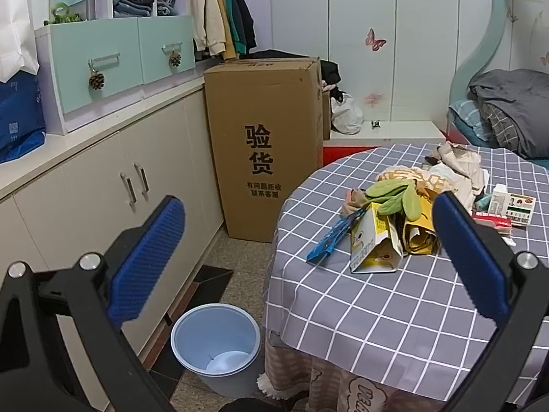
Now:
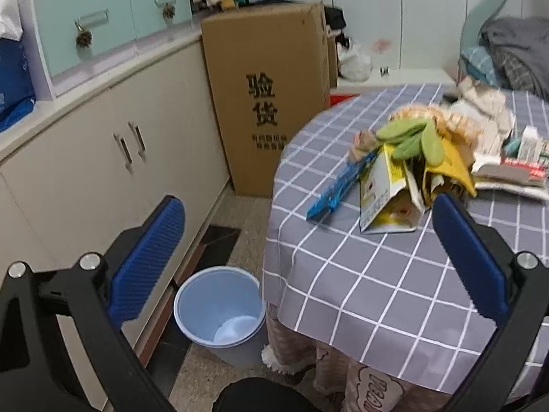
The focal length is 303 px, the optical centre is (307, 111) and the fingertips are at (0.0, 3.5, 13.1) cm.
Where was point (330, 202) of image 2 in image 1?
[327, 248]
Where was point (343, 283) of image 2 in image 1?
[337, 311]
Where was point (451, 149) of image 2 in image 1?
[427, 205]
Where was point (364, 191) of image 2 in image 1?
[354, 240]
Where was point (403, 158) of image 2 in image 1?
[387, 213]
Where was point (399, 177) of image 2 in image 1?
[383, 229]
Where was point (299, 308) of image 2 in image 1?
[300, 330]
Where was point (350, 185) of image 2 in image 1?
[342, 235]
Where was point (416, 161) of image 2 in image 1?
[398, 215]
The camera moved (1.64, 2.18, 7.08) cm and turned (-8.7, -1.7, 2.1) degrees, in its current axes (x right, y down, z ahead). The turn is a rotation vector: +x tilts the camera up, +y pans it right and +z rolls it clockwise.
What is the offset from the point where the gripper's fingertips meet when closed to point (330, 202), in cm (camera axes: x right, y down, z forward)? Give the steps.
Match in image 1: (327, 248)
Lens distortion: small
Corrected for the turn = (327, 248) rotated by (8.7, 1.7, -2.1) degrees = (339, 195)
Disparity in x = 339 - 330 = 9 px, too small to triangulate
Estimated depth ≈ 27.8 cm
Right of the camera ≈ 2.2 cm
Down from the camera ≈ 8.6 cm
Offset = (right, down, depth) - fingertips = (2.2, 8.6, 27.8) - (0.0, 3.5, 13.1) = (2.2, 5.1, 14.7) cm
Would closing now pinch that exact spot? no
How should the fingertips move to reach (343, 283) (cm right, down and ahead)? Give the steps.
Match in image 1: (337, 311)
Lens distortion: too large to triangulate
Estimated depth ≈ 22.5 cm
Right of the camera ≈ 3.1 cm
Down from the camera ≈ 14.5 cm
Offset = (right, down, depth) - fingertips = (3.1, 14.5, 22.5) - (0.0, 3.5, 13.1) = (3.1, 11.0, 9.4) cm
Would closing now pinch that exact spot? no
